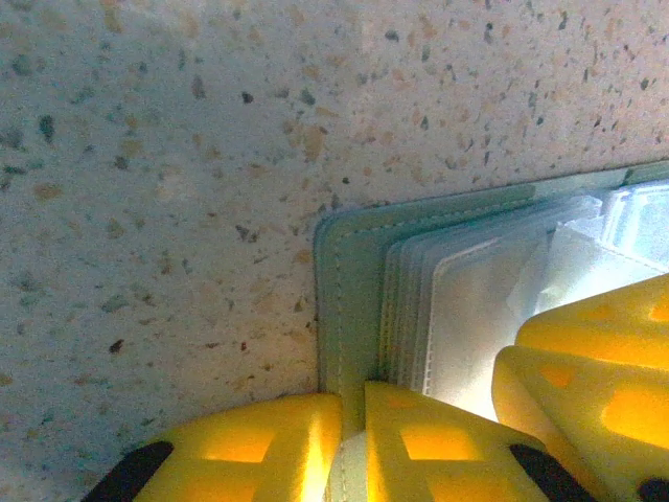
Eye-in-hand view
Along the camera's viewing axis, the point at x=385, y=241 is 80 mm out.
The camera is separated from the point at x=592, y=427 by 57 mm.
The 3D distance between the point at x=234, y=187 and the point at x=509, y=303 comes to 64 mm.
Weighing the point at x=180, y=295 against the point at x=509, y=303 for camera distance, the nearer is the point at x=180, y=295.
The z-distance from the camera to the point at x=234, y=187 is 63 mm.
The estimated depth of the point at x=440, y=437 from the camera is 69 mm.
